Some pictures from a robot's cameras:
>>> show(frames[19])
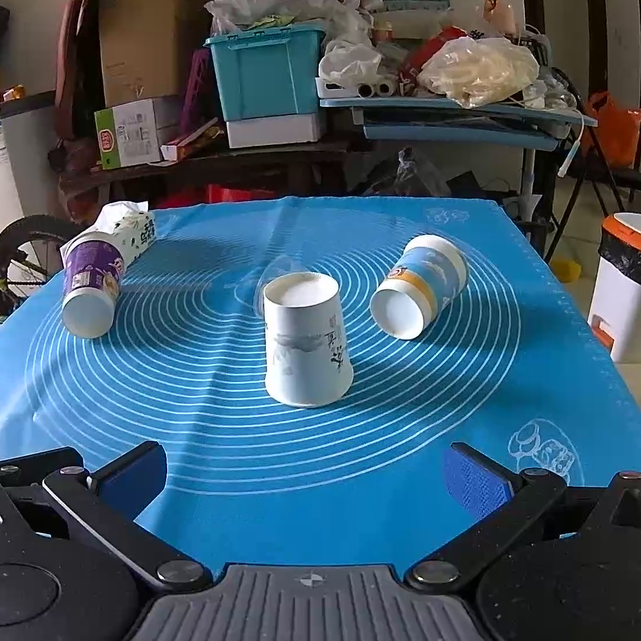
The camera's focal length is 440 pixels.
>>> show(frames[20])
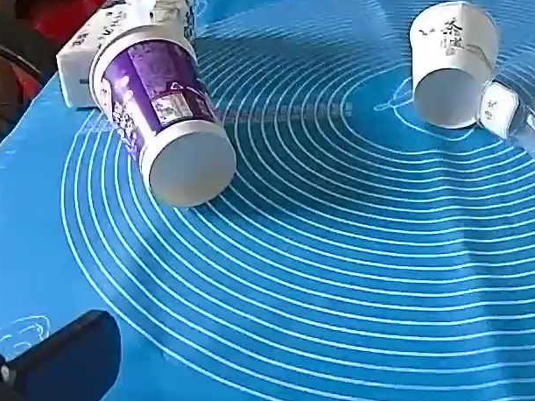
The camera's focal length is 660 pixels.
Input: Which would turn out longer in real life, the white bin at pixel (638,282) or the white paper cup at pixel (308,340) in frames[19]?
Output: the white bin
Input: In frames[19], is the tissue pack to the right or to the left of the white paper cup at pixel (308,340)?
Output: left
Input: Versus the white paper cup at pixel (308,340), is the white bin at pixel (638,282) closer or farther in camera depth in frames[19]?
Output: farther
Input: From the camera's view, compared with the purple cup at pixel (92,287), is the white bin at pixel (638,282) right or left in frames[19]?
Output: right
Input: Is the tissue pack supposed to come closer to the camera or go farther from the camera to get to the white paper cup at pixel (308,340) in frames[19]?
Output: closer
